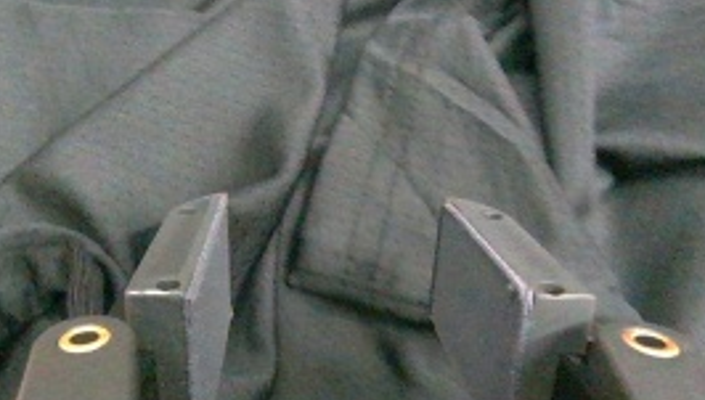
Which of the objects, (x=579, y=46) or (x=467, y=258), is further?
(x=579, y=46)

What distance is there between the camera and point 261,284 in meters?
0.10

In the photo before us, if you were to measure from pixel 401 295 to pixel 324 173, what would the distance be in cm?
3.9

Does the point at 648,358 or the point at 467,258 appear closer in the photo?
the point at 648,358

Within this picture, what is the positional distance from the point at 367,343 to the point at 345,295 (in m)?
0.01

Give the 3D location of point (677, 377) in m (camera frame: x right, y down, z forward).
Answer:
(0.036, 0.020, 0.067)

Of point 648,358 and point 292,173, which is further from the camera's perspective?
point 292,173

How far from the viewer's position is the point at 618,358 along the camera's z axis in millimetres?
70

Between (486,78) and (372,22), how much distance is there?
0.118ft

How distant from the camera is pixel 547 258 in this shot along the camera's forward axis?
0.08 m

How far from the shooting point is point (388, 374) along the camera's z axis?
9.9 cm

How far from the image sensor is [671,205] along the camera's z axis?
15.6cm

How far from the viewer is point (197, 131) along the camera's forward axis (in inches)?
5.05

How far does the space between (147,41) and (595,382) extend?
12.7cm

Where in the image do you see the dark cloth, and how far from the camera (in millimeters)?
(382, 173), 135 millimeters

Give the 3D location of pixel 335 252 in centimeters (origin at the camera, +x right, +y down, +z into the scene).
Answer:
(-0.4, 1.1, 12.3)

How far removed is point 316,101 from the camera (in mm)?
138

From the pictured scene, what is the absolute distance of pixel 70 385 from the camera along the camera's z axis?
0.188 feet
